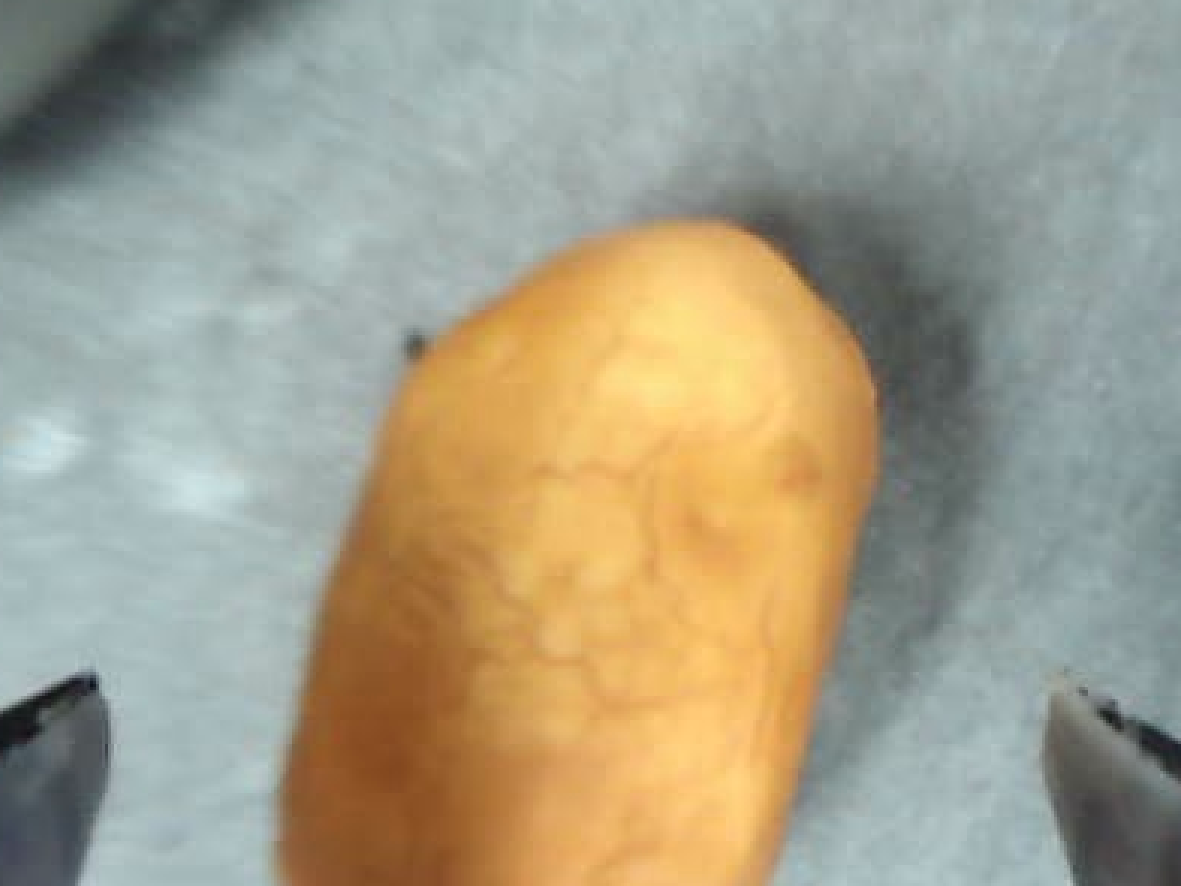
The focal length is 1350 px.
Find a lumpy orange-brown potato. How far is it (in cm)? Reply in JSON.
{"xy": [592, 577], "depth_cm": 12.6}
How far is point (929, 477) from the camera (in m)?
0.175
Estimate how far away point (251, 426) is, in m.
0.188
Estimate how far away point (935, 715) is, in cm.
17.3
